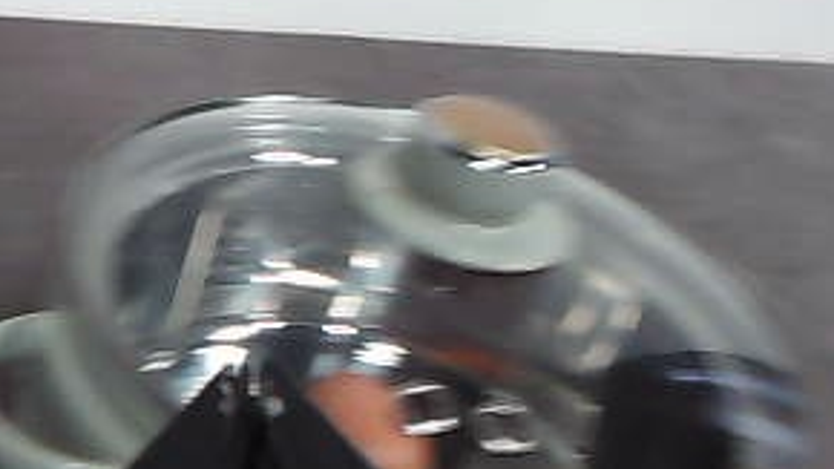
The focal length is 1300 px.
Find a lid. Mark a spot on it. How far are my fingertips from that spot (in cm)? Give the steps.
Where the fingertips would meet: at (247, 407), depth ~ 13.3 cm
Lid: at (562, 384), depth ~ 49.4 cm
Forward = object depth - fingertip depth = 49.4 - 13.3 = 36.1 cm
Right of the fingertips ~ 11.9 cm
Down from the fingertips ~ 6.4 cm
Total distance = sqrt(forward**2 + right**2 + down**2) = sqrt(36.1**2 + 11.9**2 + 6.4**2) = 38.5 cm
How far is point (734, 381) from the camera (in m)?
0.435
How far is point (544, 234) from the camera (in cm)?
37.9
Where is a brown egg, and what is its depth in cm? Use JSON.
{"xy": [358, 401], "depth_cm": 45.5}
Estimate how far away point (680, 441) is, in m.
0.444
